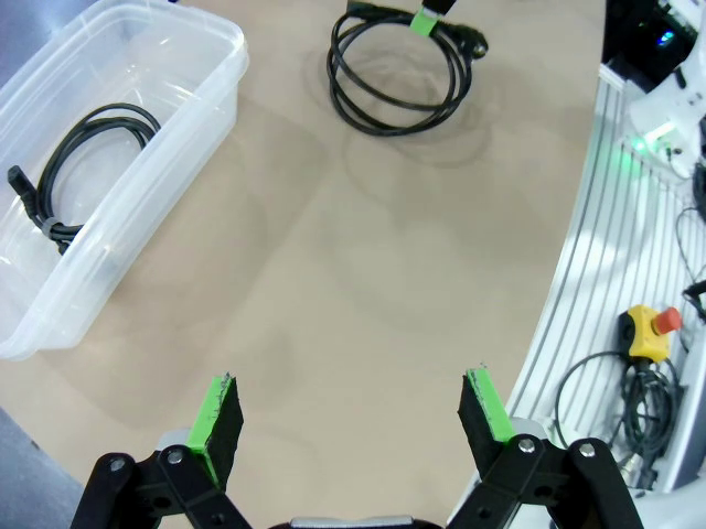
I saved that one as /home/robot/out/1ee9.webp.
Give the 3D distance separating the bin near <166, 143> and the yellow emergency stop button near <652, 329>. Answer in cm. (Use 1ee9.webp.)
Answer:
67.0
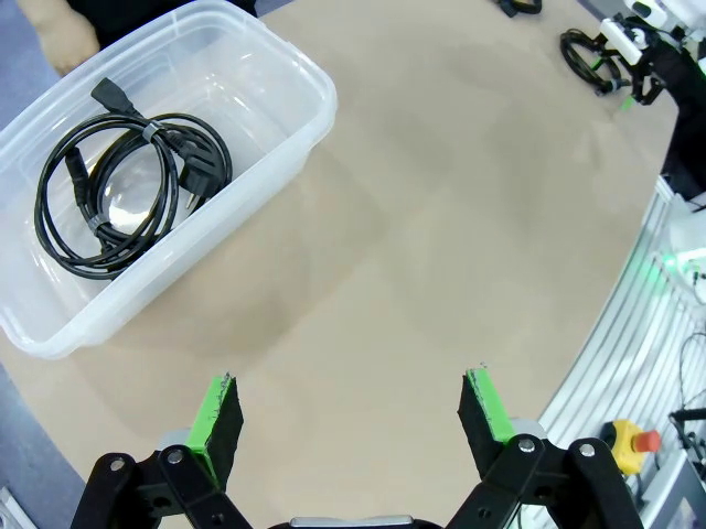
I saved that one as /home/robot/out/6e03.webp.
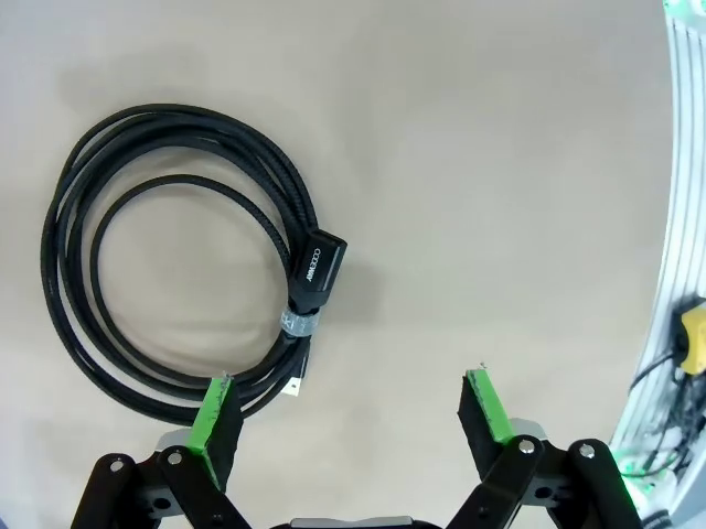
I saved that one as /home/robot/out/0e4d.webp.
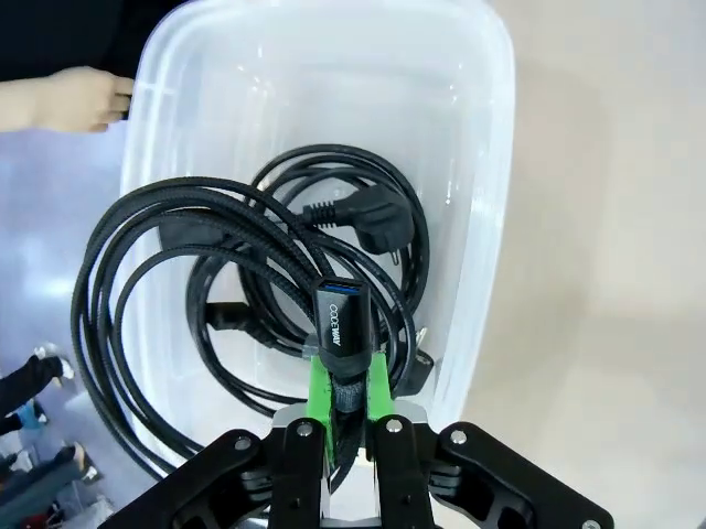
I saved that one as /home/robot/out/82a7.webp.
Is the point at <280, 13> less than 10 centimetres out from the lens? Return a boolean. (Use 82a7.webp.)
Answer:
false
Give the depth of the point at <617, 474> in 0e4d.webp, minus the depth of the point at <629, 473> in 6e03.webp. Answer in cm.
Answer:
-41.5
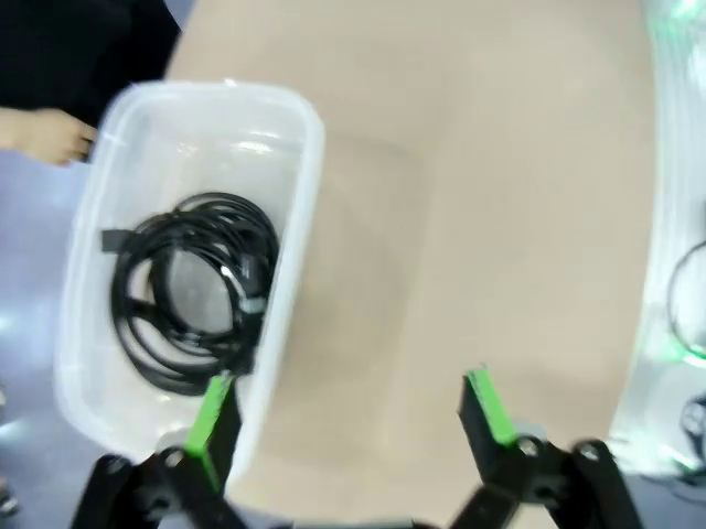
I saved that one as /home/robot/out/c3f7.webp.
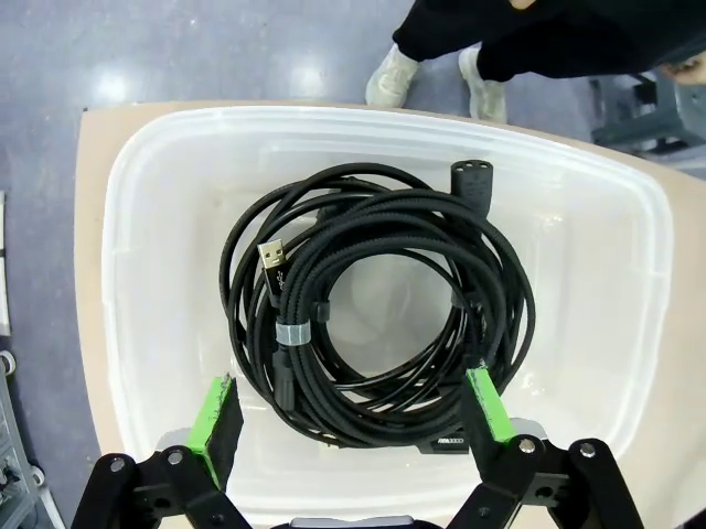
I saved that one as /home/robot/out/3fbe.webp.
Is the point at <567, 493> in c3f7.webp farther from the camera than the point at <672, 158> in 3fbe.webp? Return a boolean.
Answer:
false
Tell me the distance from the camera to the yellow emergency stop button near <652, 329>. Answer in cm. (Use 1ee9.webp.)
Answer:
49.2
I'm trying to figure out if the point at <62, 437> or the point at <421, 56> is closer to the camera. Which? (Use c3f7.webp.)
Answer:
point at <421, 56>
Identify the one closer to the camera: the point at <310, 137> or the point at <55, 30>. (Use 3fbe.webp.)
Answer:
point at <310, 137>
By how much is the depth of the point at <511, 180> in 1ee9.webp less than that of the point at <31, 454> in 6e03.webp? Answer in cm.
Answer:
52.2
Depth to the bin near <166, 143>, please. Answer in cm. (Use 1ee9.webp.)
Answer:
25.9
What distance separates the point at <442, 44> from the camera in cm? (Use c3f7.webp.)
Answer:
38.2
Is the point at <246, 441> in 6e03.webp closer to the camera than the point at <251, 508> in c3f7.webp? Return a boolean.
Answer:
true
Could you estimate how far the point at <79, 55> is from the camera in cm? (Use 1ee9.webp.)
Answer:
30.6
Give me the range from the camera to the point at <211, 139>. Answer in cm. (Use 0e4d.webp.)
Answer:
16.2
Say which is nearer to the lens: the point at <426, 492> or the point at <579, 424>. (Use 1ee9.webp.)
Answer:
point at <426, 492>
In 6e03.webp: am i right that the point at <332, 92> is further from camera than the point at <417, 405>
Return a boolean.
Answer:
false
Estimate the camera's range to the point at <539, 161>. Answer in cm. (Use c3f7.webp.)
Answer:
36.9
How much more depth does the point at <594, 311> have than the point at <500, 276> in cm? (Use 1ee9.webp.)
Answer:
17.0
